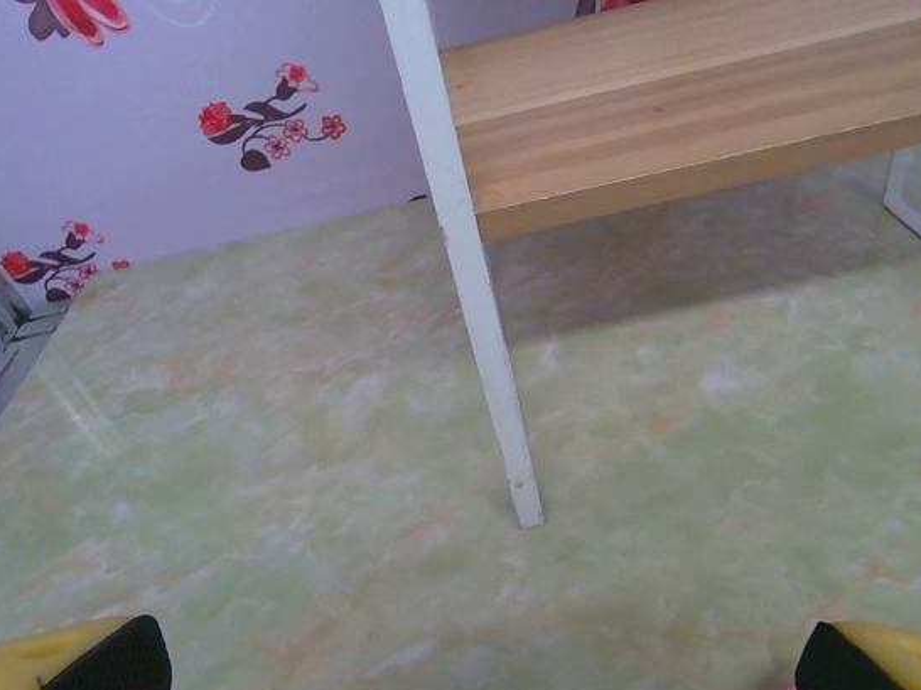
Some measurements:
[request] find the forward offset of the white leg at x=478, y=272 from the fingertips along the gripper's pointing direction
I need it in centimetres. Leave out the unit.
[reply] 14.8
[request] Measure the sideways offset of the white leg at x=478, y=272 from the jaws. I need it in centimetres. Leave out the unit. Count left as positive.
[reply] 0.4
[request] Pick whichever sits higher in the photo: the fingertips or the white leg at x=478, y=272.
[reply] the white leg at x=478, y=272
